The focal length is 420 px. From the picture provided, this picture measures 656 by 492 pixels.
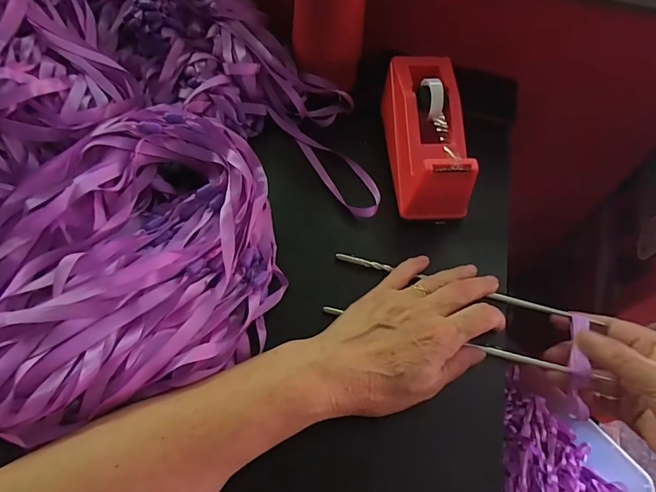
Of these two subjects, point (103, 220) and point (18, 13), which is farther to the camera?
point (18, 13)

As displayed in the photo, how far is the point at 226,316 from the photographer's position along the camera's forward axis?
301mm

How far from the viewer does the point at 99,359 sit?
0.833 ft

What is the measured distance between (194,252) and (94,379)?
10.3cm

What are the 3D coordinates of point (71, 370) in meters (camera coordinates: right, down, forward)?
(-0.151, 0.073, 0.247)

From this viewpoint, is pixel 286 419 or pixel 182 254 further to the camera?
pixel 182 254

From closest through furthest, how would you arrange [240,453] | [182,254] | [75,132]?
[240,453]
[182,254]
[75,132]

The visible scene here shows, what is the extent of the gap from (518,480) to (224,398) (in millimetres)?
551

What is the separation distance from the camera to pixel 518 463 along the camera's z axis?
2.031ft

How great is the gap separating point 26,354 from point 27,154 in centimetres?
16.8

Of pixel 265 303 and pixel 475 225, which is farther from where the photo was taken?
pixel 475 225

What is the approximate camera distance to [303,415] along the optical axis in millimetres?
255

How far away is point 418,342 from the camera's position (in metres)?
0.28

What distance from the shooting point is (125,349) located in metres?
0.26

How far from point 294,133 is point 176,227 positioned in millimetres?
177

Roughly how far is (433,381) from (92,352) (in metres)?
0.22

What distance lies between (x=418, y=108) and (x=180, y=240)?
0.773 feet

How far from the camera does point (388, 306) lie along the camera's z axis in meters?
0.31

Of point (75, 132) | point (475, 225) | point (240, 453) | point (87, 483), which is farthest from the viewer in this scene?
point (475, 225)

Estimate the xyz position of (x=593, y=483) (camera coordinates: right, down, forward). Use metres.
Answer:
(0.429, 0.384, 0.676)

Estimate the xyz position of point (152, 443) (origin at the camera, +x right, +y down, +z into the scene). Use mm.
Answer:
(-98, 110, 233)

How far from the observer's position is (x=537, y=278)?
2.268 feet

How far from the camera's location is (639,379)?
0.29 m
